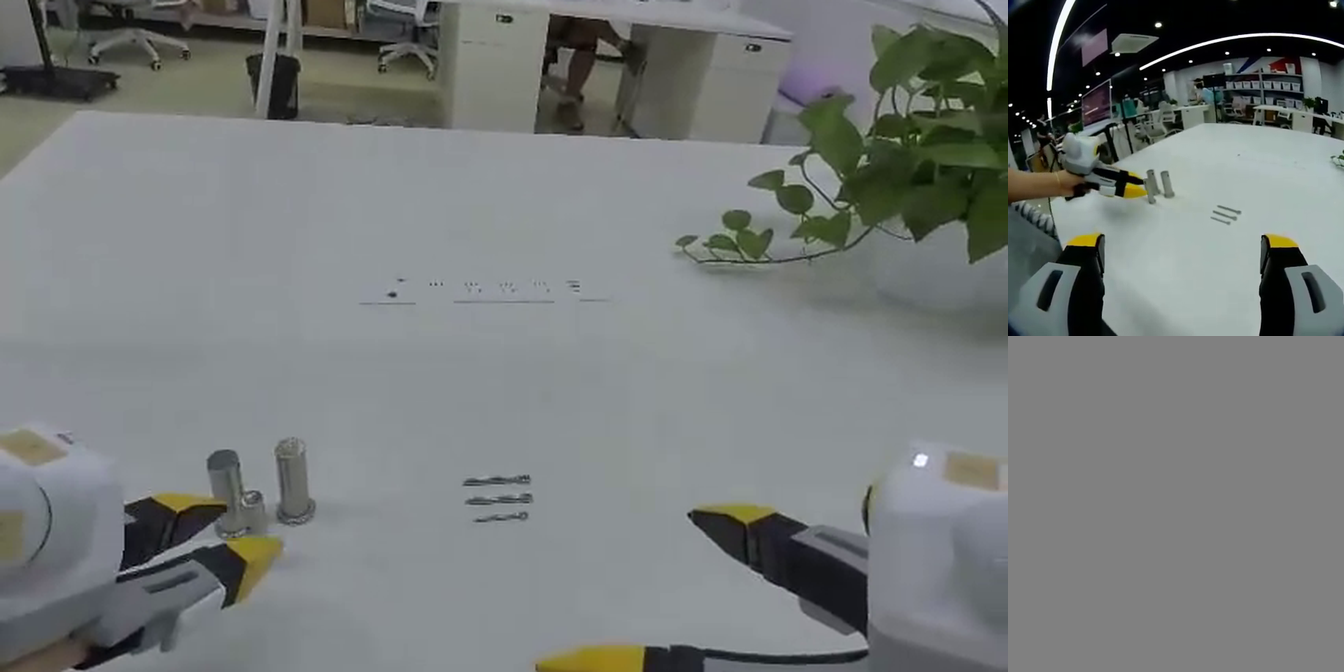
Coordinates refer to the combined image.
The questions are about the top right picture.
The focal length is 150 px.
From the viewpoint of this photo, the cotter pins at [1224, 215] are 11 inches away.
Point [1223, 283] sits 6 inches from the camera.
Point [1132, 162] sits 25 inches from the camera.
Seen from the camera, of point [1222, 220] and point [1224, 280] the further one is point [1222, 220].
Relative to the camera, point [1289, 78] sits at a depth of 121 inches.
The distance from the camera to point [1188, 46] comes out to 136 inches.
The estimated distance from point [1222, 220] to point [1188, 46] is 199 inches.
